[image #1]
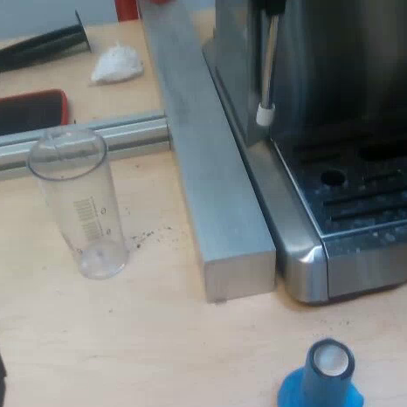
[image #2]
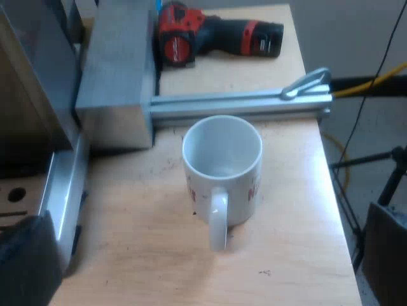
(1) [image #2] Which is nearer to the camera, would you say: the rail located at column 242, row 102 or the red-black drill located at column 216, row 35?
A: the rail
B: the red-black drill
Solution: A
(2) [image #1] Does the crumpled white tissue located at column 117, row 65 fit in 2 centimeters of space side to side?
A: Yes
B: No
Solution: B
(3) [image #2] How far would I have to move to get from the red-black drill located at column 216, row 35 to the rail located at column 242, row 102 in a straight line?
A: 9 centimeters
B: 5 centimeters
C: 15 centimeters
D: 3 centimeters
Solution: C
